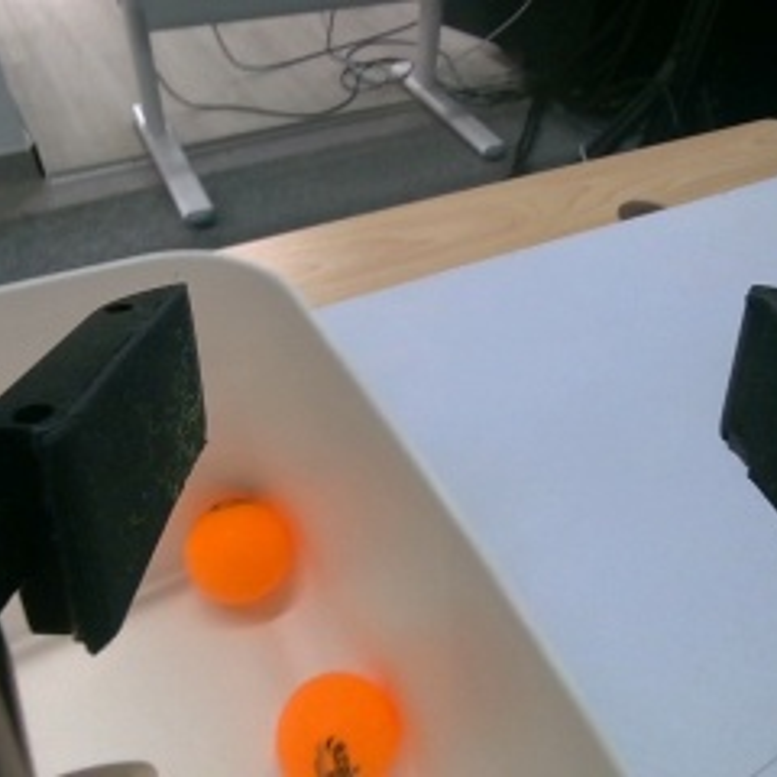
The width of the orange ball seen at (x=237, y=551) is 0.04 m.
